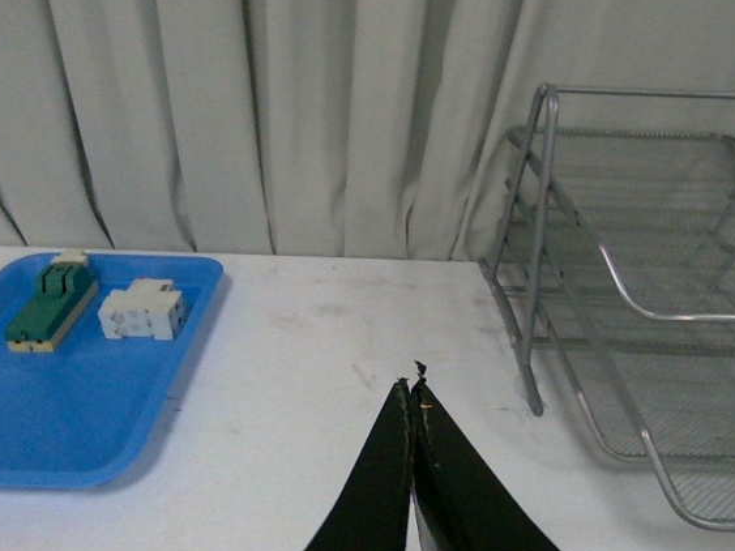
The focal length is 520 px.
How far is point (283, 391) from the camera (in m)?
0.501
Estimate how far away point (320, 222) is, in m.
0.678
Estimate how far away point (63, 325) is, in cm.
55.6
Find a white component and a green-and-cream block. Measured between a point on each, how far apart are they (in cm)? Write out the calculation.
White component: at (140, 312), depth: about 54.3 cm
Green-and-cream block: at (48, 311), depth: about 55.1 cm
Gap across the image: about 10.2 cm
Depth gap = 55.1 - 54.3 = 0.8 cm
Distance = sqrt(gap across the image^2 + depth gap^2) = sqrt(10.2^2 + 0.8^2) = 10.2 cm
